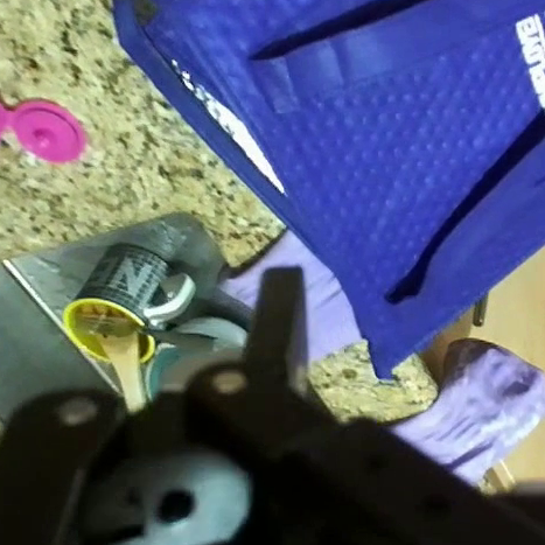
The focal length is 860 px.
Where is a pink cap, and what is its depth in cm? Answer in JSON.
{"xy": [47, 130], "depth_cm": 61.4}
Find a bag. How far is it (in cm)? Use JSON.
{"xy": [452, 39], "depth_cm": 46.7}
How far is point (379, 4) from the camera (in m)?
0.45
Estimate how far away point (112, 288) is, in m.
0.68
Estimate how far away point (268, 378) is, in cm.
12.2
